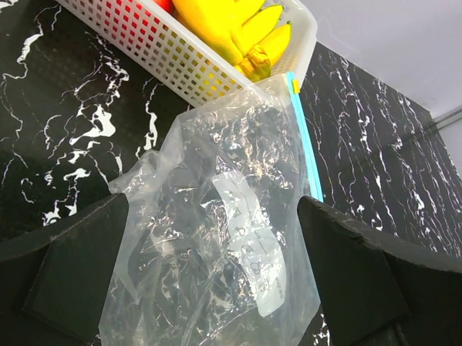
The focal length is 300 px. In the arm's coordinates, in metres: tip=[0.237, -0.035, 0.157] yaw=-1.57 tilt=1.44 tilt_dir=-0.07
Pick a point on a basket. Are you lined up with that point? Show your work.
Basket: pixel (161, 53)
Going straight down, the gripper lands at: (132, 260)
Gap right in the picture ≈ -0.015 m, ignoring height (the point only appears right of the landing spot because of the viewpoint)
Gap up in the picture ≈ 0.206 m
Picture right, in the arm's axes = (cos(yaw), sin(yaw)) = (cos(-1.57), sin(-1.57)) = (0.001, -1.000)
Picture up, in the arm's axes = (-sin(yaw), cos(yaw)) = (1.000, 0.001)
Move = gap right * picture right + gap up * picture up = -0.015 * (0.001, -1.000) + 0.206 * (1.000, 0.001) = (0.206, 0.015) m
New position = tip + move = (0.237, -0.035) + (0.206, 0.015) = (0.443, -0.020) m
Distance to move = sqrt(0.206^2 + 0.015^2) = 0.207 m
Lined up (within 0.02 m)? 0.207 >= 0.02, so no
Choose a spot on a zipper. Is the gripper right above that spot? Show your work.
Zipper: pixel (305, 149)
Going straight down, the gripper lands at: (132, 260)
Gap right in the picture ≈ 0.139 m
Gap up in the picture ≈ 0.114 m
Picture right, in the arm's axes = (cos(yaw), sin(yaw)) = (cos(-1.57), sin(-1.57)) = (0.001, -1.000)
Picture up, in the arm's axes = (-sin(yaw), cos(yaw)) = (1.000, 0.001)
Move = gap right * picture right + gap up * picture up = 0.139 * (0.001, -1.000) + 0.114 * (1.000, 0.001) = (0.114, -0.139) m
New position = tip + move = (0.237, -0.035) + (0.114, -0.139) = (0.351, -0.174) m
Distance to move = sqrt(0.114^2 + (-0.139)^2) = 0.180 m
Lined up (within 0.02 m)? 0.180 >= 0.02, so no
